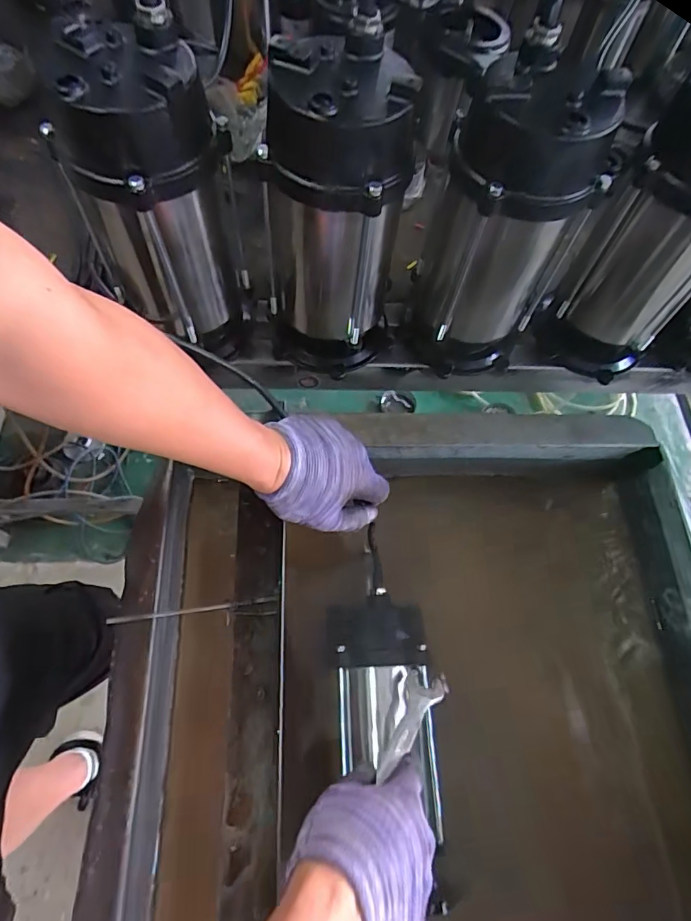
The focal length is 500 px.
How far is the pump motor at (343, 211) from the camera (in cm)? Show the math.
Opposite edges: (353, 4), (336, 376)
Actual size ≈ 36.0 cm
Size in pixels = √((353 − 336)² + (376 − 4)²) = 372 px
Distance = focal length × actual size / size in pixels = 500 × 36.0 / 372 = 48.4 cm
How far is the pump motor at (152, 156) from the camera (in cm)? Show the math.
Opposite edges: (89, 8), (187, 339)
Actual size ≈ 32.4 cm
Size in pixels = √((187 − 89)² + (339 − 8)²) = 345 px
Distance = focal length × actual size / size in pixels = 500 × 32.4 / 345 = 47.0 cm
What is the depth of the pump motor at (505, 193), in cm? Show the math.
Opposite edges: (560, 59), (471, 371)
Actual size ≈ 32.0 cm
Size in pixels = √((560 − 471)² + (371 − 59)²) = 324 px
Distance = focal length × actual size / size in pixels = 500 × 32.0 / 324 = 49.4 cm
